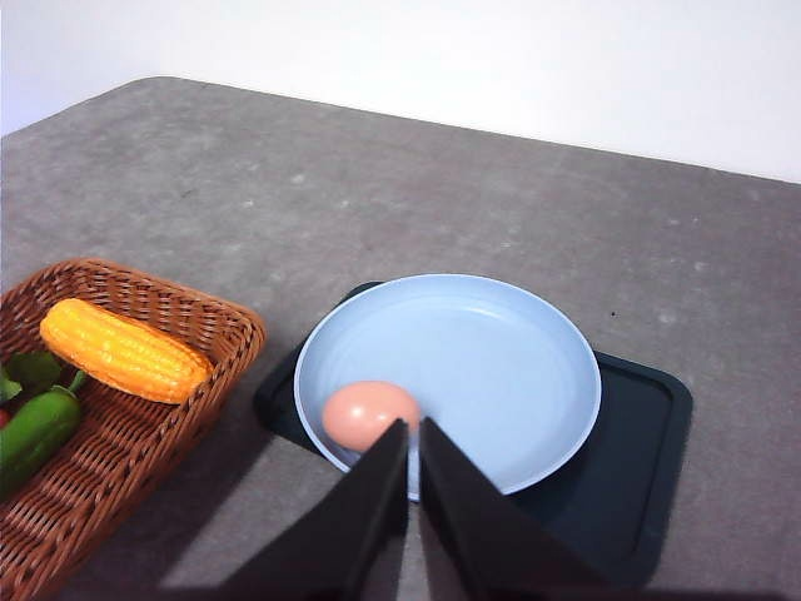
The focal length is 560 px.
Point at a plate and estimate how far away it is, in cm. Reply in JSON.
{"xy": [493, 362], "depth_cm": 40.8}
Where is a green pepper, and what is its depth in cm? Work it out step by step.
Pixel: (45, 422)
Edges: (17, 412), (56, 450)
Span in the image = √((56 - 17)² + (450 - 412)²) = 54 px
Real span ≈ 3.3 cm
Distance = focal length · real span / span in the image = 560 · 3.3 / 54 = 34.2 cm
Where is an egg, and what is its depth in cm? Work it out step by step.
Pixel: (357, 413)
Edges: (325, 430), (409, 395)
Span in the image = √((409 - 325)² + (430 - 395)²) = 91 px
Real span ≈ 5.4 cm
Distance = focal length · real span / span in the image = 560 · 5.4 / 91 = 33.2 cm
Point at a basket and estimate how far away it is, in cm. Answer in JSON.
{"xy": [127, 437], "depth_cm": 36.8}
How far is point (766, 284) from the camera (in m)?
0.48
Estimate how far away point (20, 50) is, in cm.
104.3
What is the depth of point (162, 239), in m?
0.56
